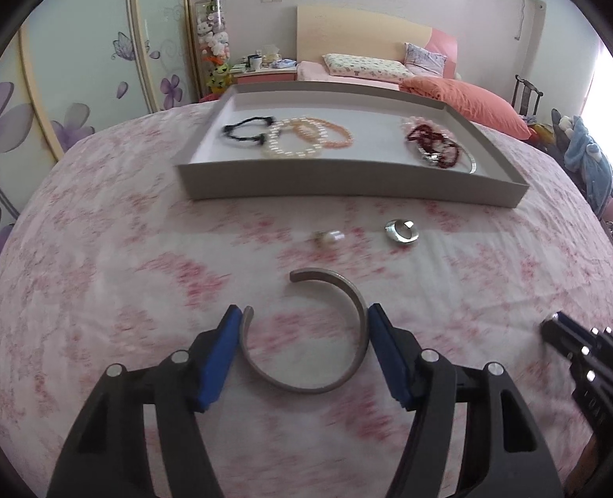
- In this picture, how far from the camera is the point at (351, 169)? A rough figure will do.
- 16 centimetres from the camera.
- Determine the distance from the point at (150, 95) to the point at (369, 179). A rough figure will do.
- I get 153 centimetres.
- I'd like the distance from the camera to the point at (152, 395). A rough figure will do.
- Depth: 5 centimetres.
- Determine the distance from the point at (351, 169) to the point at (152, 395). A rough figure will do.
- I get 16 centimetres.
